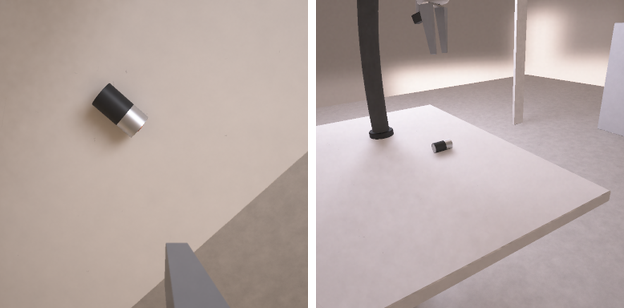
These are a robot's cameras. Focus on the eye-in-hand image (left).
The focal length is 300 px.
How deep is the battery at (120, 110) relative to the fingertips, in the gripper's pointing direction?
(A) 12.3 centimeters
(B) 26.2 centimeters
(B)

